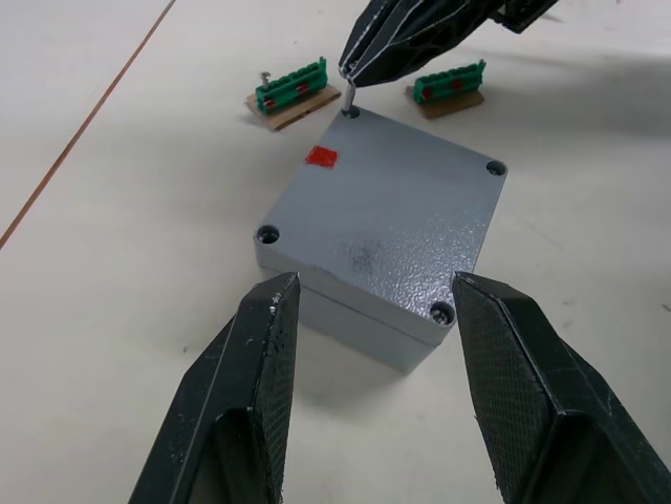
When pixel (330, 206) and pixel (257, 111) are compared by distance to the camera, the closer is pixel (330, 206).
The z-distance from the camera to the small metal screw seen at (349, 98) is 0.16 m.
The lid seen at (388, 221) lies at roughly 0.14 m from the camera.
